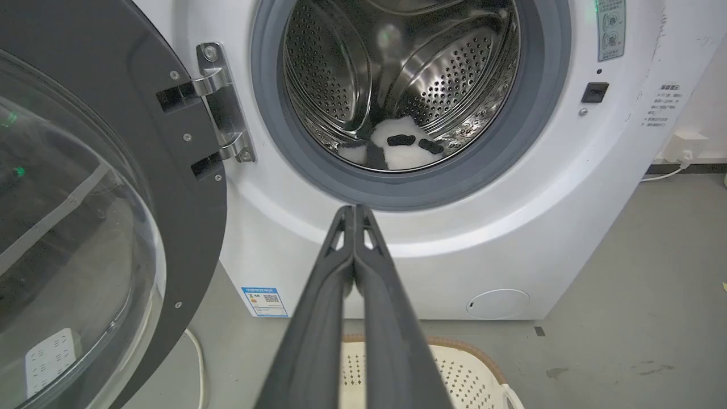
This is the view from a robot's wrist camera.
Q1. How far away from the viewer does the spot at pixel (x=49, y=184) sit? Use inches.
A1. About 8.1 in.

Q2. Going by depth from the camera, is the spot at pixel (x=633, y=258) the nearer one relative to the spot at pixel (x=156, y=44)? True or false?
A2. False

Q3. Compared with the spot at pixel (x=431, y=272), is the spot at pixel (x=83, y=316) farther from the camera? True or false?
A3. False

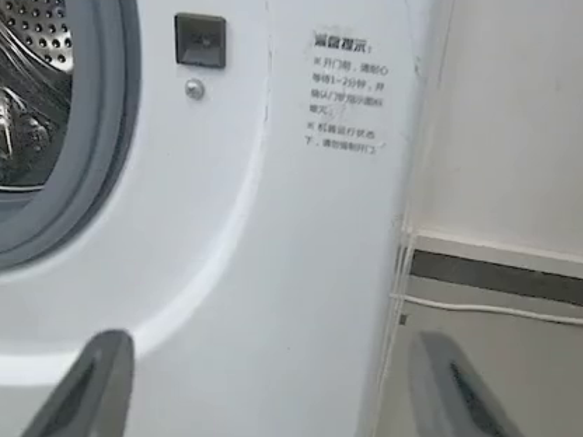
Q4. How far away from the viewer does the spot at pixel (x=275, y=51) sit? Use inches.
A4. About 11.0 in.

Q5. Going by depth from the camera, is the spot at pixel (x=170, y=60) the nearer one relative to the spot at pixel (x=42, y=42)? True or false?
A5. True

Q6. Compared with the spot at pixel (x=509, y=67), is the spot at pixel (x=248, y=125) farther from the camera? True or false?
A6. False

